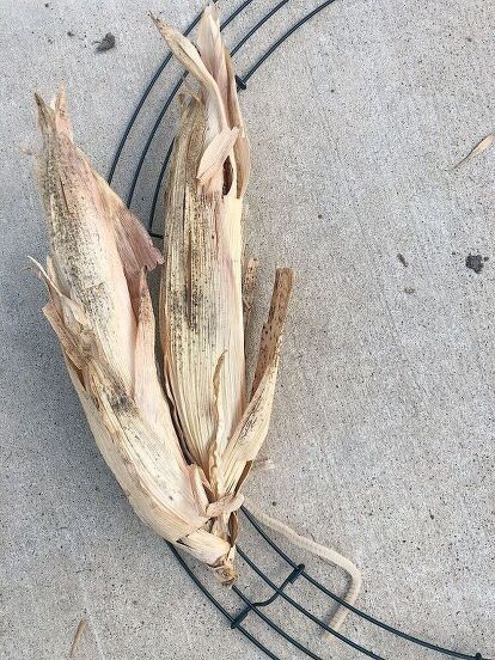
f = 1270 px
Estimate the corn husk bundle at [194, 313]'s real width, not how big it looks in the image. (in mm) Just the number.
125

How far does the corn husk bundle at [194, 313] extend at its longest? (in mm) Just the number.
300

